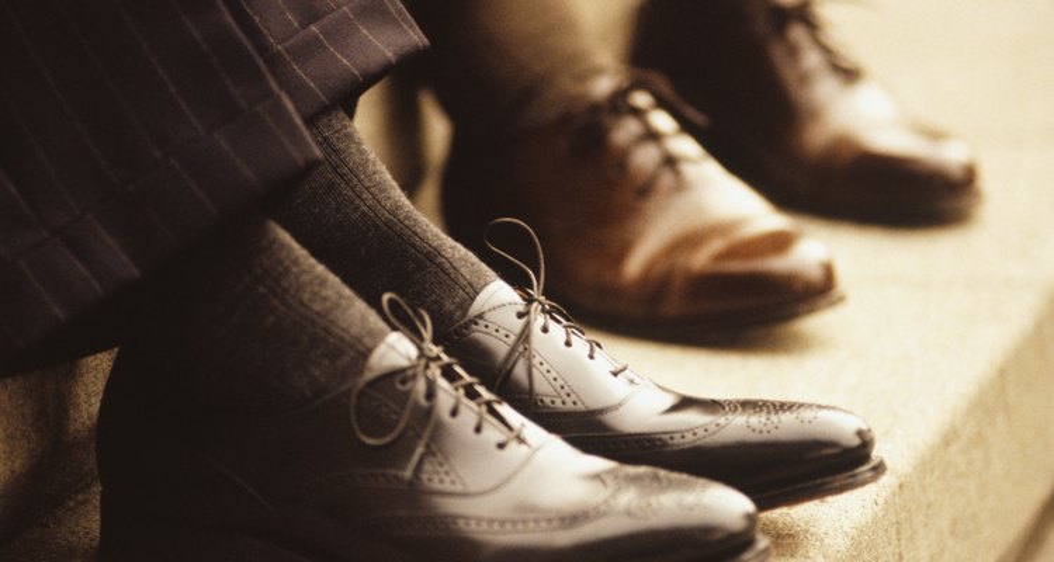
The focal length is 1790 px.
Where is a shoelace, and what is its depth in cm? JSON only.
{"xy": [534, 314], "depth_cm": 76.3}
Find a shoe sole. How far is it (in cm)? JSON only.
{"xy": [707, 322], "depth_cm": 103.8}
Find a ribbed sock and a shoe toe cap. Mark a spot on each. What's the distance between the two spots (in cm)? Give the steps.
Ribbed sock: pixel (259, 322), depth ~ 71.5 cm
Shoe toe cap: pixel (749, 276), depth ~ 102.0 cm
Gap across the image ~ 23.4 cm
Depth gap = 102.0 - 71.5 = 30.5 cm
Distance = sqrt(gap across the image**2 + depth gap**2) = sqrt(23.4**2 + 30.5**2) = 38.4 cm
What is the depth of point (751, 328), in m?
1.039
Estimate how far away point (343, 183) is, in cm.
80.0
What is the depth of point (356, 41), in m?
0.782
